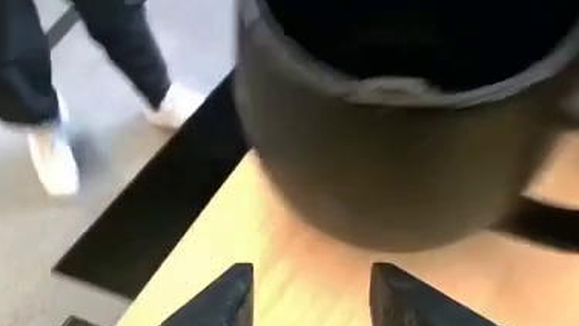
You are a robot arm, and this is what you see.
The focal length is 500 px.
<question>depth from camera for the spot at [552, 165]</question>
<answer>Maybe 0.204 metres.</answer>
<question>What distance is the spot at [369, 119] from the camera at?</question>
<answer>That's 0.104 metres.</answer>
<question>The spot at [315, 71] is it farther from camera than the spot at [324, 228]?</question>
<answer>Nope</answer>
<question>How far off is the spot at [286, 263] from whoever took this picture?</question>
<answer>That's 0.197 metres.</answer>
